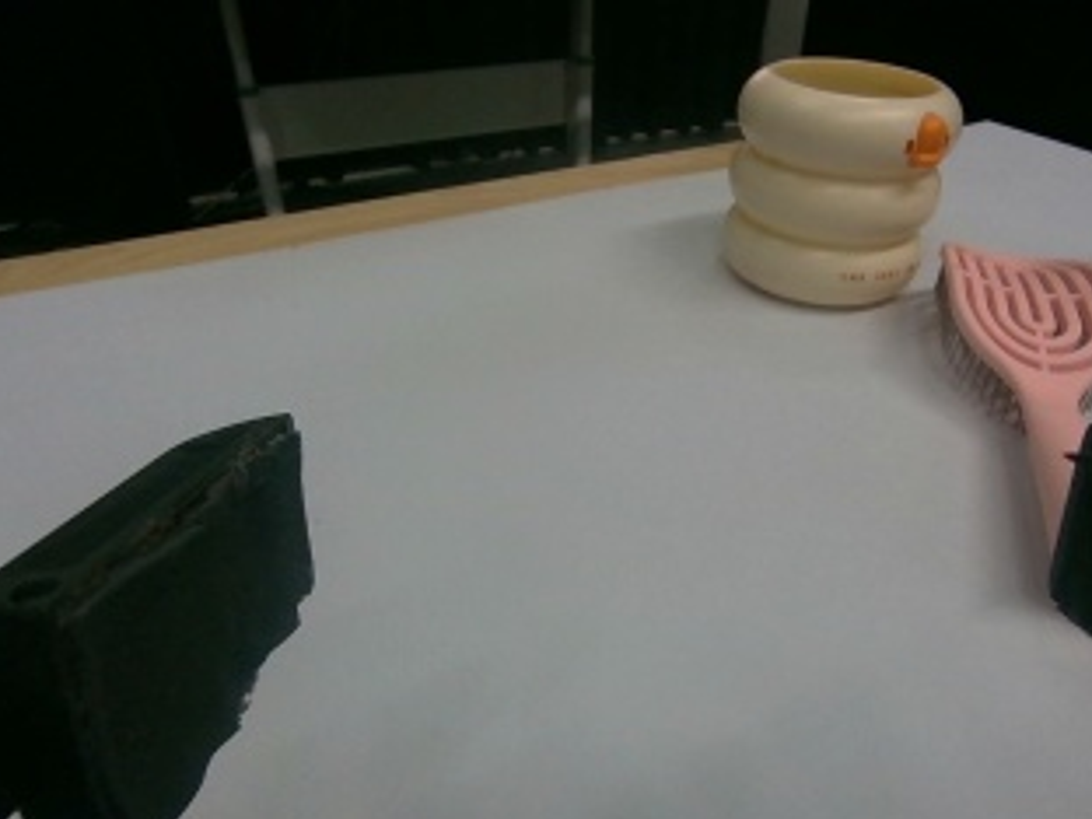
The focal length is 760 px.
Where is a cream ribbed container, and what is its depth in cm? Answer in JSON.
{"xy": [848, 120], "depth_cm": 32.3}
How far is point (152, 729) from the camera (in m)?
0.063
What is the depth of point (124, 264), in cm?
43.0
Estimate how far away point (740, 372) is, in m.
0.330
